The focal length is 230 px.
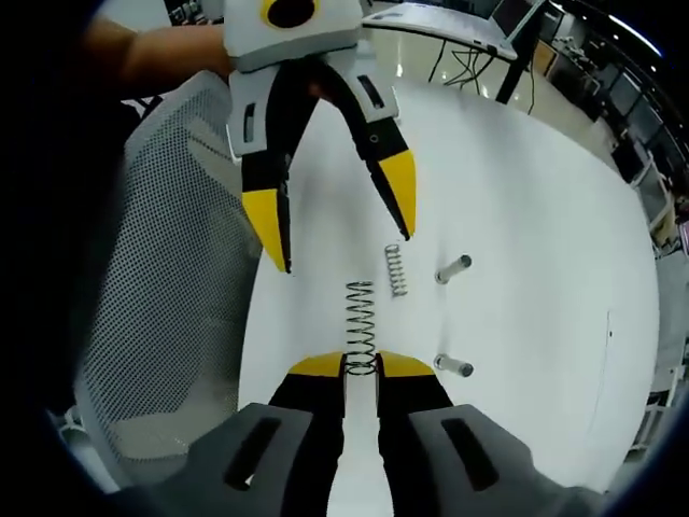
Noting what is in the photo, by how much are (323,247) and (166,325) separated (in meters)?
0.187

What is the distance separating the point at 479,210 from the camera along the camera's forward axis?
0.840ft

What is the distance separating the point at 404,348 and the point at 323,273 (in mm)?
111

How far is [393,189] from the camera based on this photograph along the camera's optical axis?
0.378 ft

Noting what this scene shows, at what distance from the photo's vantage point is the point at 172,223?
0.550ft

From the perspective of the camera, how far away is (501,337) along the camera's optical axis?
20.5cm

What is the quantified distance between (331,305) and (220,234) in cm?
14.8

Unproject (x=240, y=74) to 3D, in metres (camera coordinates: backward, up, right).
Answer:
(-0.092, 0.109, -0.068)

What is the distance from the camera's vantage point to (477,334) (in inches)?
8.17

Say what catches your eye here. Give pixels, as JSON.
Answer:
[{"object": "thin coiled wire spring", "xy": [360, 318]}]

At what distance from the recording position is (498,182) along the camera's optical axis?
0.894 ft

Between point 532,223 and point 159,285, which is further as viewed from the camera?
point 532,223

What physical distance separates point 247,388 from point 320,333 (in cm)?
10.4

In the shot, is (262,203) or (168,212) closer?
(262,203)

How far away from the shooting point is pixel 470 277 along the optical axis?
0.748 feet

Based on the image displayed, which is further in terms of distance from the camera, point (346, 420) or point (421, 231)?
point (421, 231)

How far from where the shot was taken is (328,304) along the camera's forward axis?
8.72 inches

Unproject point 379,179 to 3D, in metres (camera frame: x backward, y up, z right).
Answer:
(-0.119, 0.042, 0.014)
